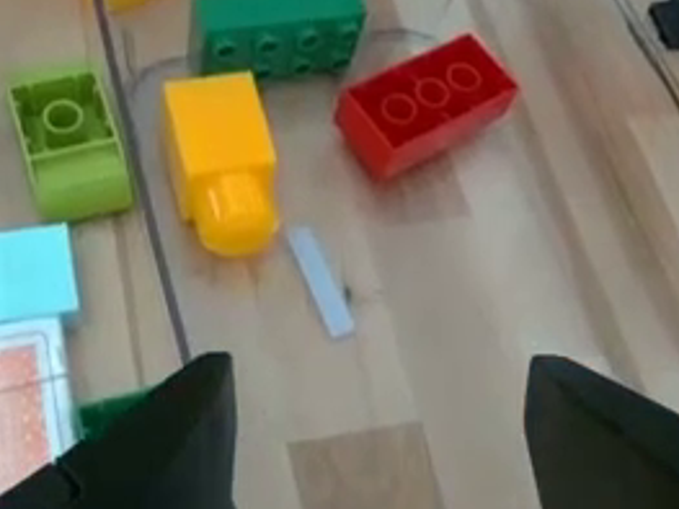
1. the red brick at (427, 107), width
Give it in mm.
39 millimetres
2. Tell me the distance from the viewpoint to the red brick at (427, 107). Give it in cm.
31.3 centimetres
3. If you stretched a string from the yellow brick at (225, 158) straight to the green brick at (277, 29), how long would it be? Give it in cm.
6.2 centimetres
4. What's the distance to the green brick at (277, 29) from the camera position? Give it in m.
0.308 metres
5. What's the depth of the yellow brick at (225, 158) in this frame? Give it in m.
0.276 metres
